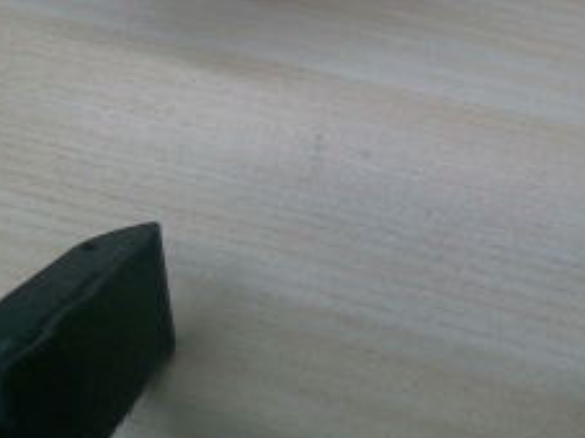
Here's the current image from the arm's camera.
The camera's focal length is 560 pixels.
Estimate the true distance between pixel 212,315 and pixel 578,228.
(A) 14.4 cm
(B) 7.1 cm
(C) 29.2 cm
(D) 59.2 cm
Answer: (B) 7.1 cm
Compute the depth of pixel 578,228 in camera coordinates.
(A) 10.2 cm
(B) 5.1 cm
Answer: (A) 10.2 cm
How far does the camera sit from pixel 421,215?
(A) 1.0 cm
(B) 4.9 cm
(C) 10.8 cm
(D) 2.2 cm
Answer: (C) 10.8 cm
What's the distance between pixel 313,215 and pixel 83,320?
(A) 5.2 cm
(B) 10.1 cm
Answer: (A) 5.2 cm
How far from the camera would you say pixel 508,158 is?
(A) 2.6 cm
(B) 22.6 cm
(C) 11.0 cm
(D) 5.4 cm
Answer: (C) 11.0 cm
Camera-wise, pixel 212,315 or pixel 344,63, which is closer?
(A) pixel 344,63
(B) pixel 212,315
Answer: (B) pixel 212,315
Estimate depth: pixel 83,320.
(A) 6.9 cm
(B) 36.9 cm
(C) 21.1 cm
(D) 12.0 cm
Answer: (A) 6.9 cm
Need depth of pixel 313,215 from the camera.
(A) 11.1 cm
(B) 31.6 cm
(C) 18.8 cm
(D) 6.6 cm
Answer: (A) 11.1 cm
